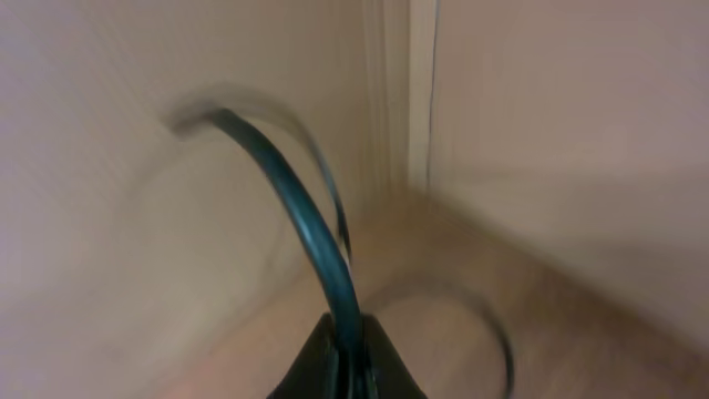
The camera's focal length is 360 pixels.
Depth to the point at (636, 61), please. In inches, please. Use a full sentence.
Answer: The depth of the point at (636, 61) is 9.3 inches.
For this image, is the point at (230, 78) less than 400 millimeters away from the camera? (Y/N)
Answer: Y
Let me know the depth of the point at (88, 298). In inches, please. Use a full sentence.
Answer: In this image, the depth of the point at (88, 298) is roughly 10.3 inches.
